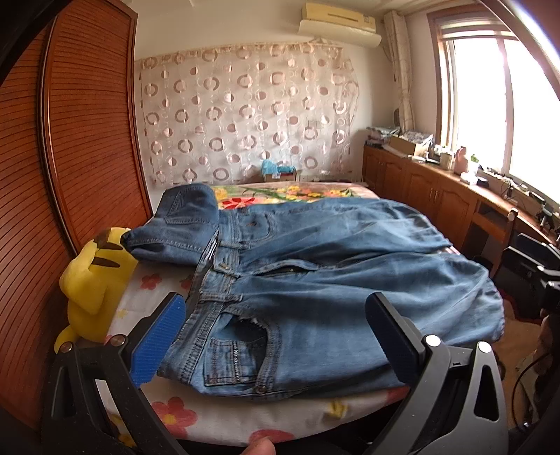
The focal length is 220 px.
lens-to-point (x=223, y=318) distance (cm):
22.2
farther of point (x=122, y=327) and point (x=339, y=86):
point (x=339, y=86)
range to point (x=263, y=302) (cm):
24.1
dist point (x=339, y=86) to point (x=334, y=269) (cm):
206.5
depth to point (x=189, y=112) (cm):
162.5
